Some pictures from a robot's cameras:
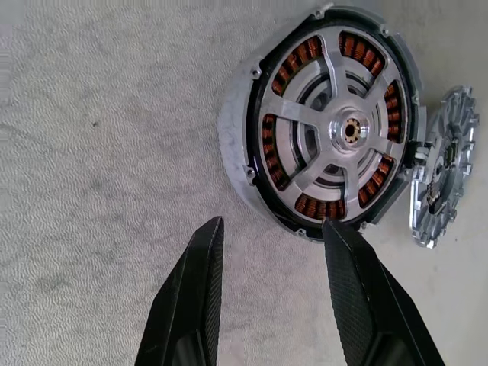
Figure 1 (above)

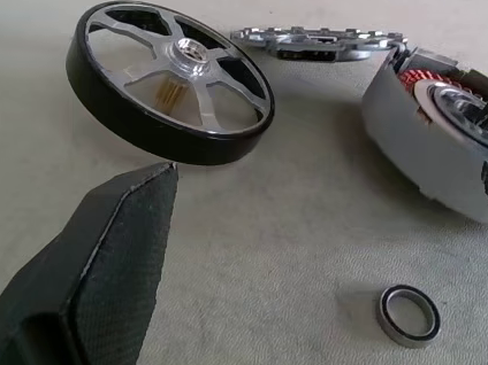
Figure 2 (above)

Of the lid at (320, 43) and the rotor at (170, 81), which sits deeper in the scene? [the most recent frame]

lid

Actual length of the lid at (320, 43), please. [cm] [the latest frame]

8.6

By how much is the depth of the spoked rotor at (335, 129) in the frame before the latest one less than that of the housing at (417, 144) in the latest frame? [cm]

6.1

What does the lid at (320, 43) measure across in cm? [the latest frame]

1.8

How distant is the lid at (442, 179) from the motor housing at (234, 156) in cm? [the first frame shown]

14.2

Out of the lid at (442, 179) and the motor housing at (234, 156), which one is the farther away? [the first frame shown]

lid

